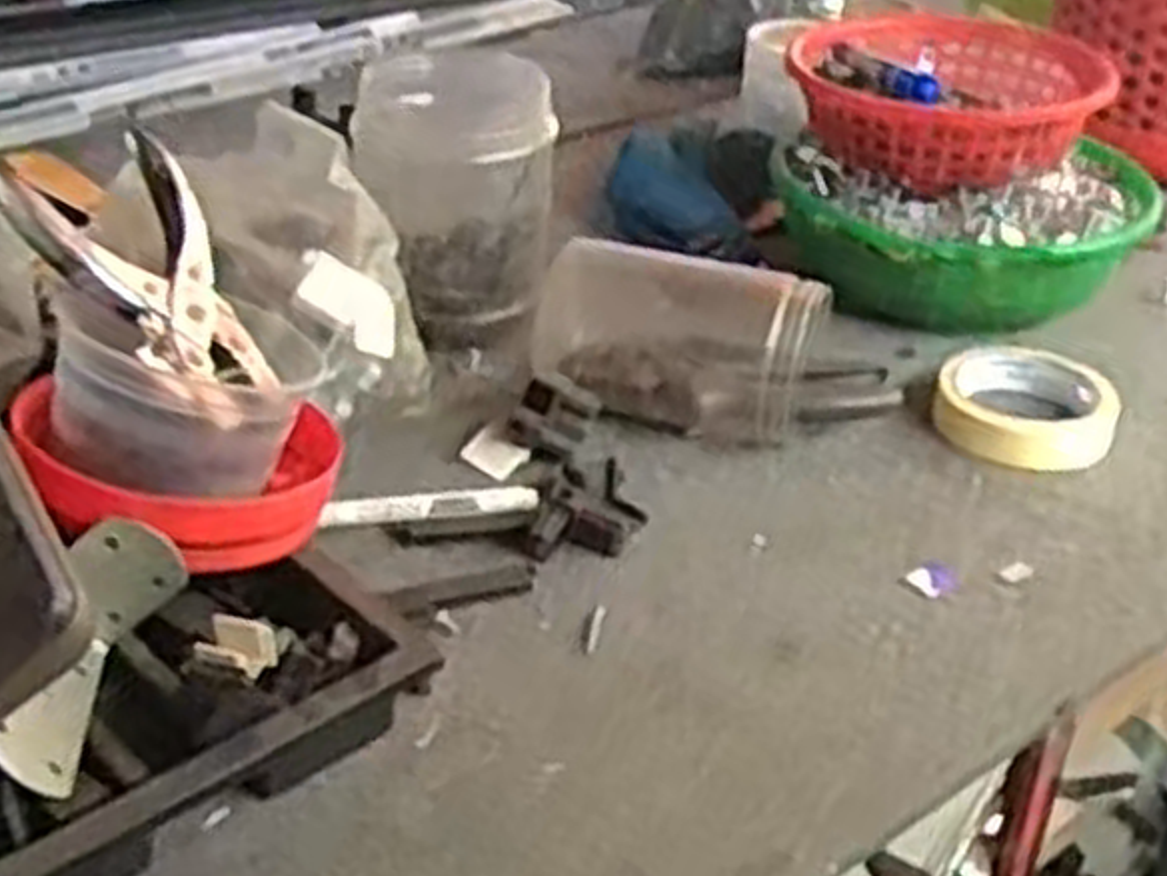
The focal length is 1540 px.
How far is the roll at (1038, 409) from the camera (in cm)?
83.6
